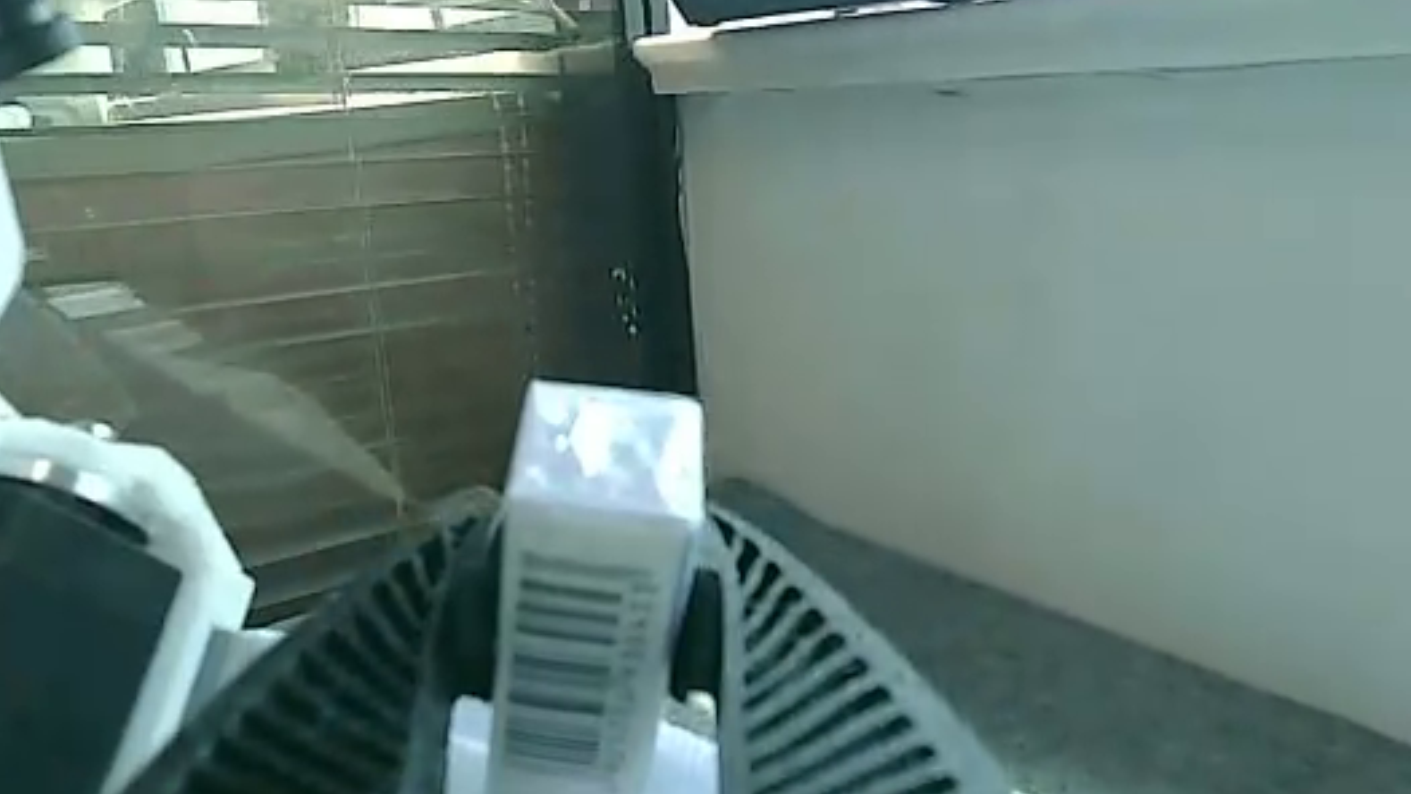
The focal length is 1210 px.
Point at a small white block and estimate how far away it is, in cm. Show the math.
Location: (583, 712)
Opposite edges: (496, 647), (670, 666)
Apparent size = √((670 − 496)² + (666 − 647)²) = 175 px
True size ≈ 1.6 cm
Distance from the camera = focal length × true size / apparent size = 1210 × 1.6 / 175 = 11.1 cm
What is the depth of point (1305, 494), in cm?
44.7
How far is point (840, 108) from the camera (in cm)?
61.7
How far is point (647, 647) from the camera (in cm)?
11.2
